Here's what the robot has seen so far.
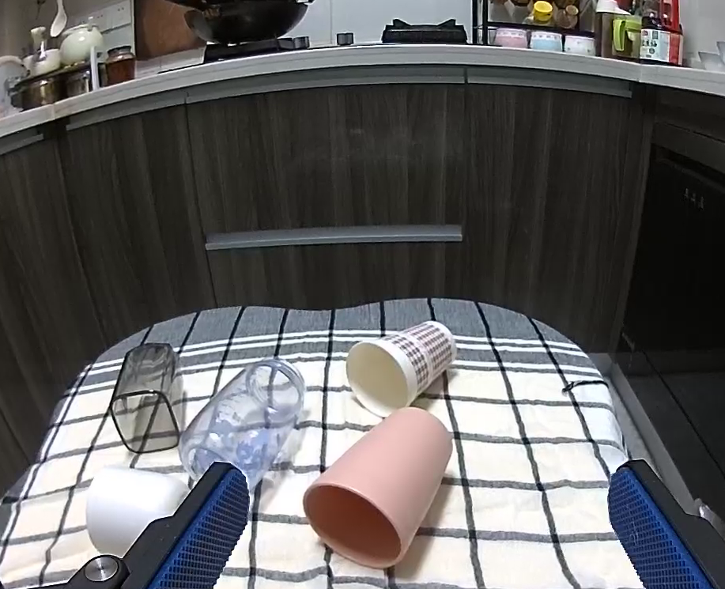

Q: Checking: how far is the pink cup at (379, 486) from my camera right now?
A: ~10.9 in.
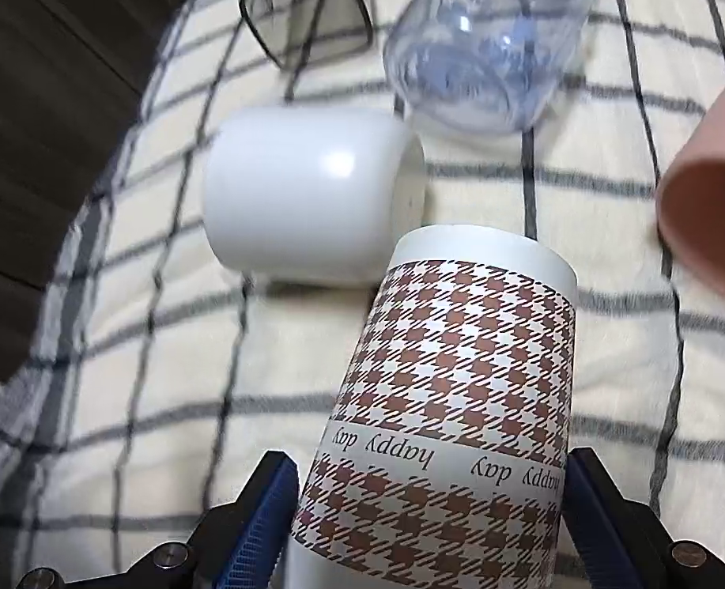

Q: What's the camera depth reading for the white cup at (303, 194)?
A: ~6.0 in.
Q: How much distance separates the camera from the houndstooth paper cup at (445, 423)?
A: ~3.4 in.
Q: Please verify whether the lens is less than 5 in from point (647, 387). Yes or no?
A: No.
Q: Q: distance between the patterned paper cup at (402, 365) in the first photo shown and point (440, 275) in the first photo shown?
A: ~28.4 in.
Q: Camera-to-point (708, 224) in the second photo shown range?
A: ~5.7 in.
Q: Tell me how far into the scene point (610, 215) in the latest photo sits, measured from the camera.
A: ~6.9 in.
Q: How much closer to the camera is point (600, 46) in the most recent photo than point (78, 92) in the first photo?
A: 44.7 in.
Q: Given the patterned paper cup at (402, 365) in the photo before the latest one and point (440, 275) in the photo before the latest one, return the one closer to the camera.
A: The patterned paper cup at (402, 365) in the photo before the latest one.
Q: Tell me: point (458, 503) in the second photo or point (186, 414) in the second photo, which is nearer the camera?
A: Point (458, 503) in the second photo.
